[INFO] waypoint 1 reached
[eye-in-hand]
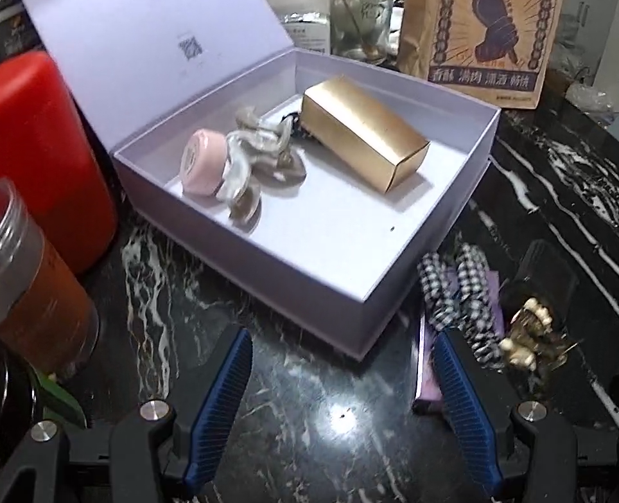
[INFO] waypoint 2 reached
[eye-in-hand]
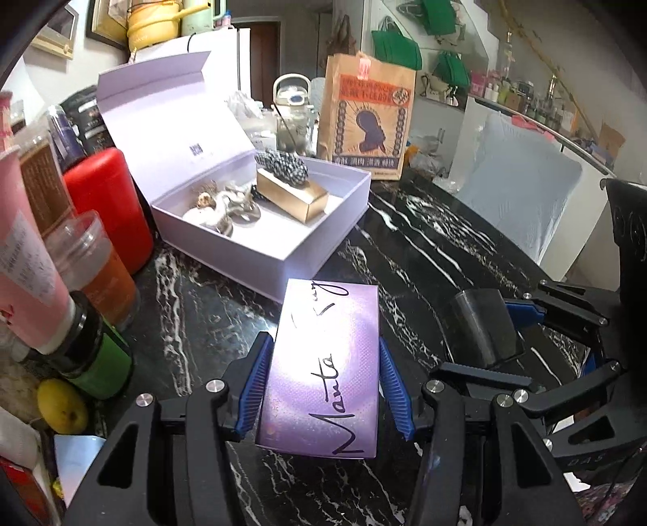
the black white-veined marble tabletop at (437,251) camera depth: 0.31 metres
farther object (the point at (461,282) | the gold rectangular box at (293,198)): The gold rectangular box at (293,198)
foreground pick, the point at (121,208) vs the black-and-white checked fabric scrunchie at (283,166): The point at (121,208)
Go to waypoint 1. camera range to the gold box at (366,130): 0.28 metres
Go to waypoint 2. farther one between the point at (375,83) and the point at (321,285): The point at (375,83)
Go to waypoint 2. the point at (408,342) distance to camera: 0.21 metres
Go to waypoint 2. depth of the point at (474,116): 1.22 metres
